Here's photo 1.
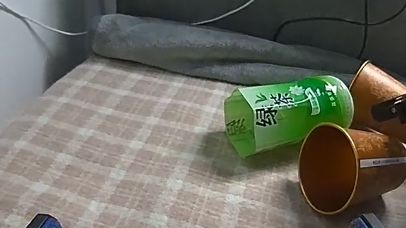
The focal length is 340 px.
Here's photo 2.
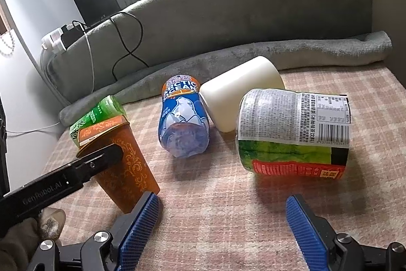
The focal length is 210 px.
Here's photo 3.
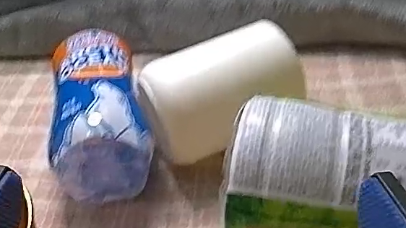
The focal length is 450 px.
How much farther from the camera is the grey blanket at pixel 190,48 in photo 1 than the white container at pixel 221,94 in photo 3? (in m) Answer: 0.13 meters
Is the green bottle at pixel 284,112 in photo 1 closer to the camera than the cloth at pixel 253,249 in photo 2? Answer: no
